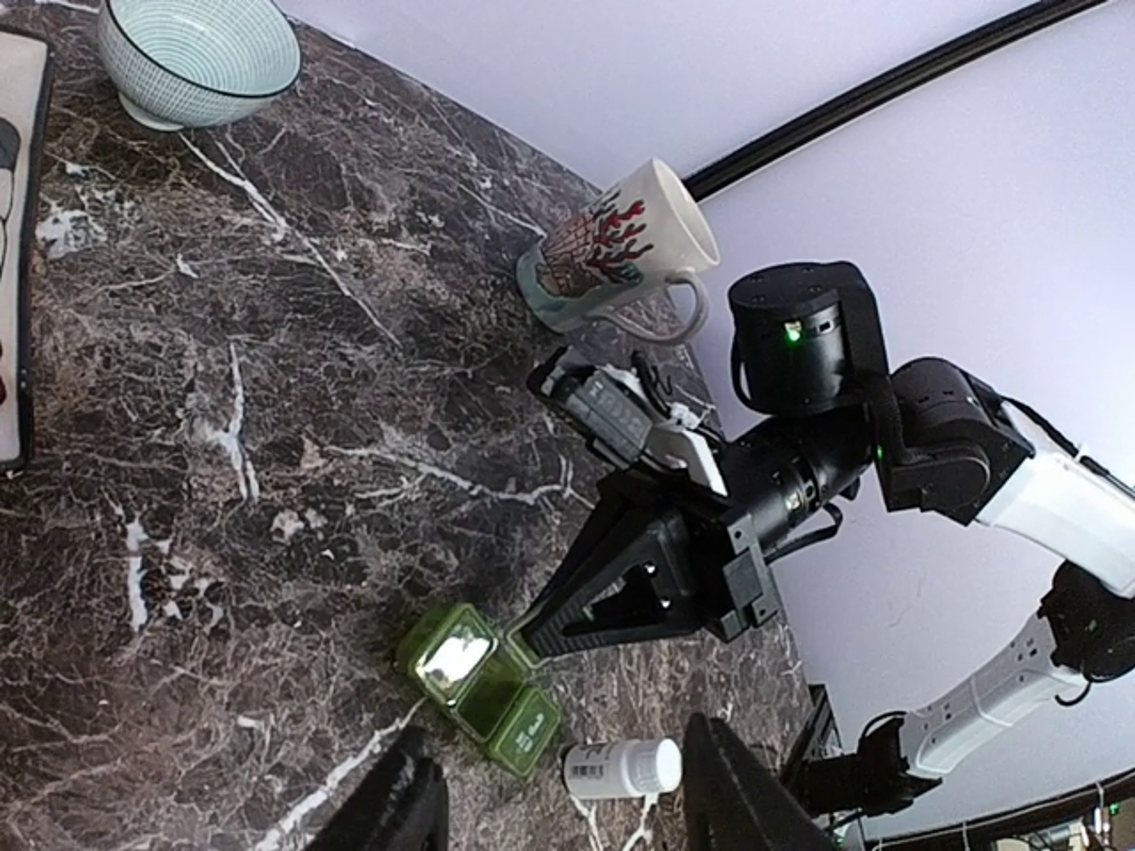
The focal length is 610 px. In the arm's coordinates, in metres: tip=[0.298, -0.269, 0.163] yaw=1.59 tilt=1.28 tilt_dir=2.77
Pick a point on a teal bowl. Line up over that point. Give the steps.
Teal bowl: at (231, 48)
Spot straight below the gripper: (217, 758)
Gap right in the picture ~ -0.136 m (as if seen from straight overhead; perspective puts the point's pixel right of the landing spot)
Gap up in the picture ~ 0.301 m
Picture right, in the arm's axes = (cos(yaw), sin(yaw)) = (cos(1.59), sin(1.59)) = (-0.019, 1.000)
Picture up, in the arm's axes = (-sin(yaw), cos(yaw)) = (-1.000, -0.019)
Move = gap right * picture right + gap up * picture up = -0.136 * (-0.019, 1.000) + 0.301 * (-1.000, -0.019) = (-0.298, -0.142) m
Goal = tip + move = (0.298, -0.269) + (-0.298, -0.142) = (0.000, -0.411) m
Length of the move = sqrt((-0.298)**2 + (-0.142)**2) = 0.330 m
Lined up to begin with (within 0.02 m)? 0.330 >= 0.02, so no
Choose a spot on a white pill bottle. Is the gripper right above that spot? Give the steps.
White pill bottle: at (635, 766)
Spot straight below the gripper: (217, 758)
Gap right in the picture ~ 0.192 m
Gap up in the picture ~ 0.020 m
Picture right, in the arm's axes = (cos(yaw), sin(yaw)) = (cos(1.59), sin(1.59)) = (-0.019, 1.000)
Picture up, in the arm's axes = (-sin(yaw), cos(yaw)) = (-1.000, -0.019)
Move = gap right * picture right + gap up * picture up = 0.192 * (-0.019, 1.000) + 0.020 * (-1.000, -0.019) = (-0.024, 0.192) m
Goal = tip + move = (0.298, -0.269) + (-0.024, 0.192) = (0.274, -0.077) m
Length of the move = sqrt((-0.024)**2 + 0.192**2) = 0.193 m
Lined up (within 0.02 m)? 0.193 >= 0.02, so no
